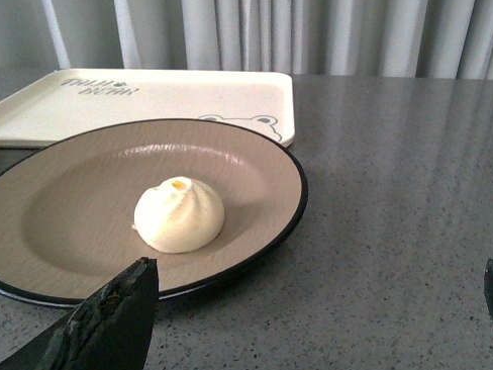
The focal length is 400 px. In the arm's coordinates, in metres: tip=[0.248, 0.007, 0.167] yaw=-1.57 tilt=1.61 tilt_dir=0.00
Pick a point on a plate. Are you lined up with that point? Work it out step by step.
Plate: at (47, 235)
Going straight down, the gripper lands: below the image
Offset right in the image ≈ -0.164 m
Offset up in the image ≈ 0.140 m
Image right, in the arm's axes = (cos(yaw), sin(yaw)) = (cos(-1.57), sin(-1.57)) = (0.001, -1.000)
Image up, in the arm's axes = (-sin(yaw), cos(yaw)) = (1.000, 0.001)
Move = offset right × image right + offset up × image up = -0.164 × (0.001, -1.000) + 0.140 × (1.000, 0.001) = (0.140, 0.164) m
New position = tip + move = (0.248, 0.007) + (0.140, 0.164) = (0.388, 0.171) m
Length of the move = √(0.140² + 0.164²) = 0.216 m
Lined up (within 0.02 m)? 0.216 ≥ 0.02, so no
